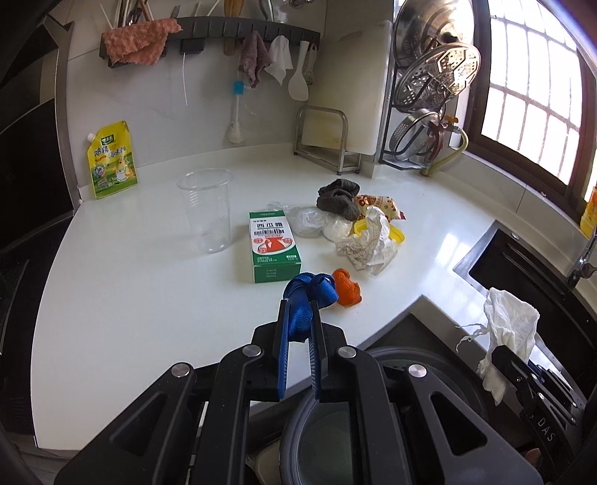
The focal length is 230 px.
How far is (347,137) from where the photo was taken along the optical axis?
0.504 m

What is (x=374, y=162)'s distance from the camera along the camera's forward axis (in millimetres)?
561

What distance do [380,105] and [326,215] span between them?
0.338m

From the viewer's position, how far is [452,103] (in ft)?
1.709

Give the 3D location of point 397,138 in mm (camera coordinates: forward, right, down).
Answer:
(490, 251, -281)

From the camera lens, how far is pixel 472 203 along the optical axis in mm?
563

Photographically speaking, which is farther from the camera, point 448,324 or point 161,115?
point 161,115

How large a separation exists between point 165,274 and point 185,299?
5.3 centimetres

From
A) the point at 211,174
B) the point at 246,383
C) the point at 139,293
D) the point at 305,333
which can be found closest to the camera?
the point at 246,383

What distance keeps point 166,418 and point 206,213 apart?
0.232 m

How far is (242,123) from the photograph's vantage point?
22.17 inches

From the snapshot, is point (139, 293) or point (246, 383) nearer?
point (246, 383)

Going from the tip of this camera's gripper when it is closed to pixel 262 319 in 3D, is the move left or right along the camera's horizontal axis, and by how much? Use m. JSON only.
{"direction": "left", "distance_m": 0.034}

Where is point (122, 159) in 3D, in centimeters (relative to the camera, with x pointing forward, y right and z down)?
(40.8, -43.6, -22.2)

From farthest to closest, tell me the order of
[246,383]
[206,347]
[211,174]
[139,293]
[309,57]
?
1. [309,57]
2. [211,174]
3. [139,293]
4. [206,347]
5. [246,383]

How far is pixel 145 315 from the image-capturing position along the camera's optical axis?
192 mm

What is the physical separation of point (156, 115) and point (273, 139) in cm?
36.0

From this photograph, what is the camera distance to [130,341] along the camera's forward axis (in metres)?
0.164

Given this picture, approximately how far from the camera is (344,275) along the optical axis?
0.236 m

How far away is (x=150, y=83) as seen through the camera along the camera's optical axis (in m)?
0.357

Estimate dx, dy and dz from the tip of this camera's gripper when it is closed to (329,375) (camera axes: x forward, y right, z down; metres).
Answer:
(-0.060, 0.011, 0.009)

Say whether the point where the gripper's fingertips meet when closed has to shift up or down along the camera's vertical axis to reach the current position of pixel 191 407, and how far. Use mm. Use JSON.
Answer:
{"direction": "down", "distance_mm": 19}

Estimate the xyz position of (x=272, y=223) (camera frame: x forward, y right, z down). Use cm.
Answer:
(30.0, -3.4, -3.5)

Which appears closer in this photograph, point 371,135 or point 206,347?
point 206,347

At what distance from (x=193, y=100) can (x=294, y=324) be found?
23.80 inches

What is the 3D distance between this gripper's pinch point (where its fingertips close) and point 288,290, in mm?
14

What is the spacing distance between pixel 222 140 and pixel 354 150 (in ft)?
1.176
